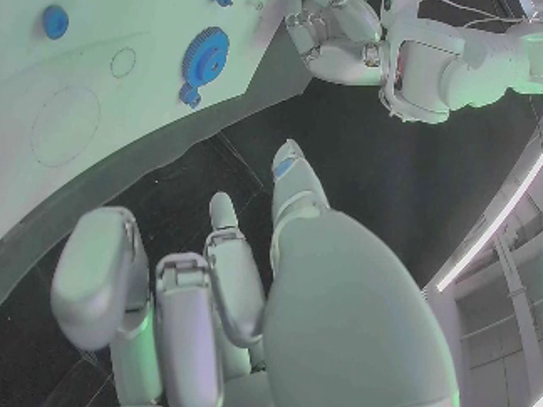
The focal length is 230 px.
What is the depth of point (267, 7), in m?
0.239
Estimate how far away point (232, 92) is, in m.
0.347
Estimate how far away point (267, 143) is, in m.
0.986
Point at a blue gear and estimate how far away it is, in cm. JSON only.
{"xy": [205, 59], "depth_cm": 20.2}
